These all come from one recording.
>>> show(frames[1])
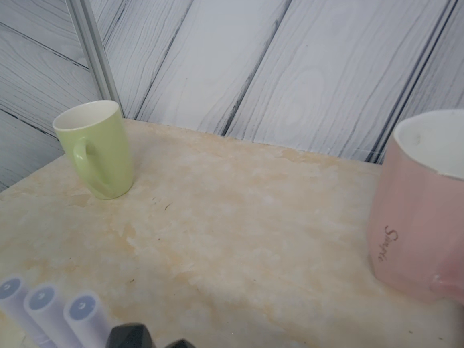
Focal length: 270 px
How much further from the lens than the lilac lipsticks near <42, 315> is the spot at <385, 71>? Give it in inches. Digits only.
9.3
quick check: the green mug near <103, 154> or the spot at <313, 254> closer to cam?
spot at <313, 254>
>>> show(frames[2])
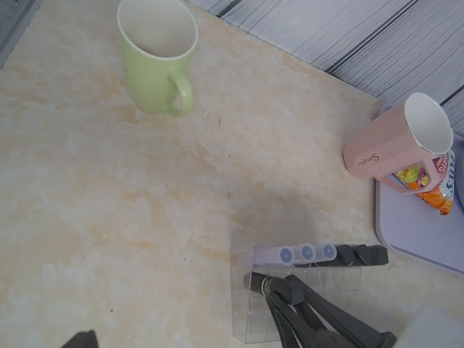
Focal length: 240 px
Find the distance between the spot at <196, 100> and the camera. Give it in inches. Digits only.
14.2
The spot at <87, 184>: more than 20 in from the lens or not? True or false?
False.
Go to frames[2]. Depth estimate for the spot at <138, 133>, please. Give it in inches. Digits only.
12.1
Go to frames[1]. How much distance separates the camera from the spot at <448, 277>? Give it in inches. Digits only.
7.6
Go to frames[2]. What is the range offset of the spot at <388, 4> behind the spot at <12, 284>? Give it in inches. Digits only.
8.0
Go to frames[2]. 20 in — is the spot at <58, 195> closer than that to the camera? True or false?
True.
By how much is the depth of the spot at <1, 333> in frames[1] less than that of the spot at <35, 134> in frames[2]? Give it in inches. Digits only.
2.6
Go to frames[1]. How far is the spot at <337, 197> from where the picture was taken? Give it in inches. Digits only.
12.2
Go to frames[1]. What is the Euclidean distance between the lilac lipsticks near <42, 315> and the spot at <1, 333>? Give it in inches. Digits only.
6.4
